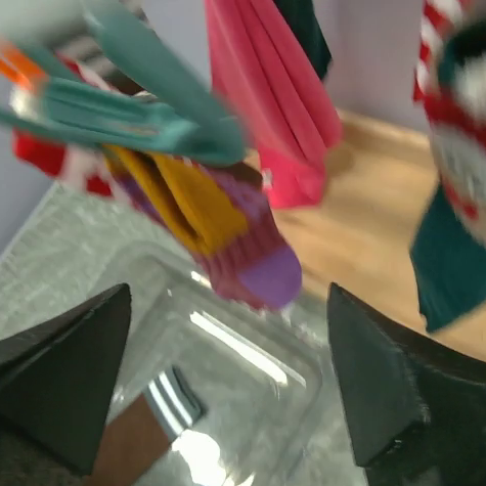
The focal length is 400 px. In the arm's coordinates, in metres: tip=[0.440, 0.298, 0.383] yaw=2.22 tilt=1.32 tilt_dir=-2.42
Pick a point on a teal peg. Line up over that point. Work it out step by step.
Teal peg: pixel (111, 113)
Where the gripper would land: (331, 386)
Gap right in the image ≈ -0.022 m
Gap up in the image ≈ 0.048 m
Image right, in the arm's axes = (cos(yaw), sin(yaw)) = (cos(2.22), sin(2.22)) = (-0.605, 0.797)
Image up, in the arm's axes = (-sin(yaw), cos(yaw)) = (-0.797, -0.605)
Move = gap right × image right + gap up × image up = -0.022 × (-0.605, 0.797) + 0.048 × (-0.797, -0.605) = (-0.025, -0.047) m
Goal = tip + move = (0.440, 0.298) + (-0.025, -0.047) = (0.415, 0.251) m
Distance to move = √((-0.025)² + (-0.047)²) = 0.053 m
Lined up to begin with (within 0.02 m)? 0.053 ≥ 0.02, so no
